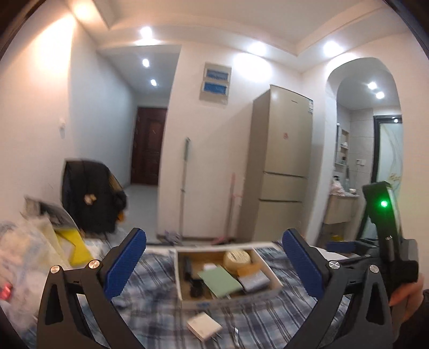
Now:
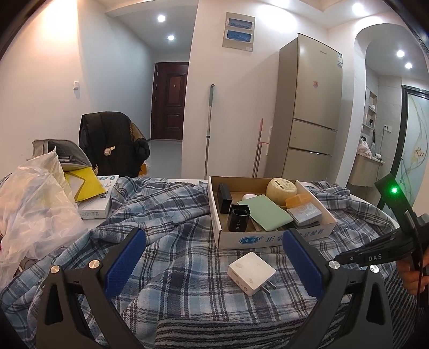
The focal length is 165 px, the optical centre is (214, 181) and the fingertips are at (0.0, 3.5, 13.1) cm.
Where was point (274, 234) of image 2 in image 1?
[222, 301]
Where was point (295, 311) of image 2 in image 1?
out of view
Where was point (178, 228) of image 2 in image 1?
[152, 295]
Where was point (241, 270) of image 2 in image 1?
[195, 326]
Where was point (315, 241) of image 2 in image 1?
[262, 302]
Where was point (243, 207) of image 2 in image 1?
[199, 280]
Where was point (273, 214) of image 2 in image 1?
[225, 283]
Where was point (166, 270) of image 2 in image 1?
[144, 323]
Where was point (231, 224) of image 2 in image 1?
[191, 292]
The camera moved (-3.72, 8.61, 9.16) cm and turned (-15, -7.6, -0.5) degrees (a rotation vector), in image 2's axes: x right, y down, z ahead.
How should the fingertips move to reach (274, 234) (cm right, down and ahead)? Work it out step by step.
Same point in image 1: (222, 301)
Lens distortion: too large to triangulate
Depth ≈ 22.9 cm
Right of the camera ≈ 9.1 cm
Down from the camera ≈ 8.0 cm
From the fingertips = (right, down, depth) − fingertips = (9.1, 8.0, 22.9) − (0.0, 3.5, 13.1) = (9.1, 4.5, 9.8) cm
Is that point where the fingertips would close? no
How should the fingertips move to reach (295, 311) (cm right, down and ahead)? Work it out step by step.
Same point in image 1: out of view, so can't triangulate
Depth ≈ 13.8 cm
Right of the camera ≈ 10.0 cm
Down from the camera ≈ 16.0 cm
From the fingertips = (right, down, depth) − fingertips = (10.0, 16.0, 13.8) − (0.0, 3.5, 13.1) = (10.0, 12.5, 0.7) cm
Is that point where the fingertips would close? no
